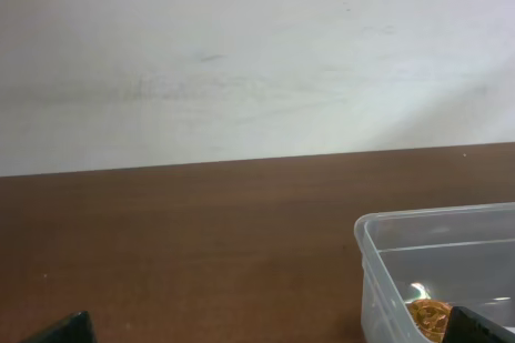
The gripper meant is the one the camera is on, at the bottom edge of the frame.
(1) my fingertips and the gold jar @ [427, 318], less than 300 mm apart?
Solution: yes
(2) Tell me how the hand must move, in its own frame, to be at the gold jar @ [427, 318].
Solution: 103 mm to the right; 103 mm down; 109 mm forward
